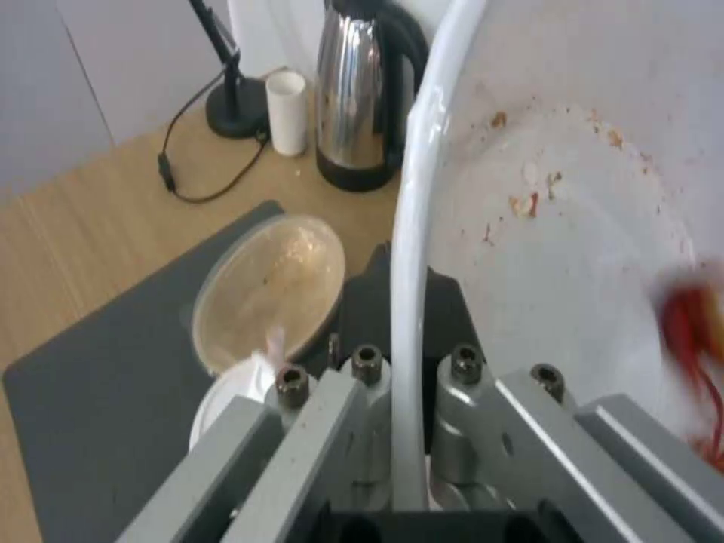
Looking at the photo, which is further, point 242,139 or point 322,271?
point 242,139

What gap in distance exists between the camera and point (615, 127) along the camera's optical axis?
180mm

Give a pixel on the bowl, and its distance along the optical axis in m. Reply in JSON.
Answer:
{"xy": [573, 249], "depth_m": 0.188}

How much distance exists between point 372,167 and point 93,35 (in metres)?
0.837

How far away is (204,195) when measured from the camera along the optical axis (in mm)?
641

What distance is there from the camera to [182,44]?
1042mm

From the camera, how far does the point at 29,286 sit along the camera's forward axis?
20.50 inches

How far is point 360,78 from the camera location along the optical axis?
0.564m

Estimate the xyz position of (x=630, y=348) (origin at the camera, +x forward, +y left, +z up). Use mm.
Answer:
(194, -142, -31)

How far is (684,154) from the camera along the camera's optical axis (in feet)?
0.583

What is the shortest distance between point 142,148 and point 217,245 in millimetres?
266

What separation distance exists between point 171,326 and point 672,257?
0.527 m

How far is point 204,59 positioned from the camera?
1.089 metres

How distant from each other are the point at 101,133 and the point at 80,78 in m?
0.127

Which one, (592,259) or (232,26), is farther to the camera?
(232,26)

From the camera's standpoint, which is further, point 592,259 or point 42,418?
point 42,418

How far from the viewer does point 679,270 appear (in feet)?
0.613

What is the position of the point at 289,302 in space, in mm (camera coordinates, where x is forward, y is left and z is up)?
(510, 101, -33)
